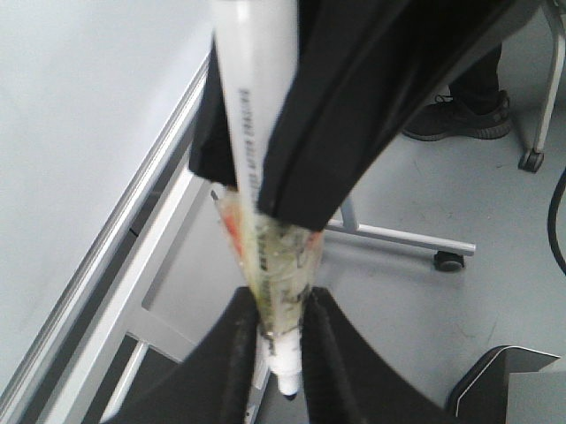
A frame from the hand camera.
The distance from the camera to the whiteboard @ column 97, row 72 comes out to 0.272 m.
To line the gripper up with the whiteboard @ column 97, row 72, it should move 0.112 m left and 0.047 m up.
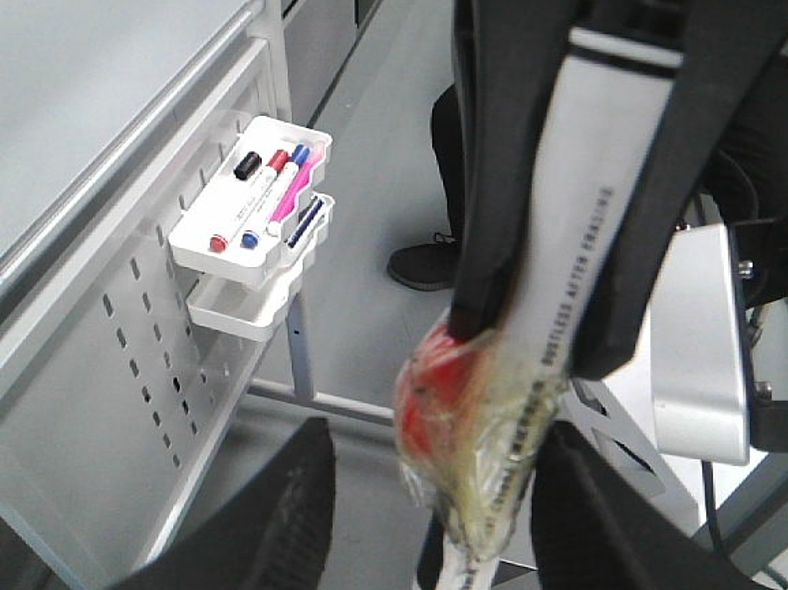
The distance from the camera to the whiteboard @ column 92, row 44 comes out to 0.421 m.
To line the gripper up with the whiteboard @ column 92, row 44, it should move 0.209 m left and 0.058 m up.
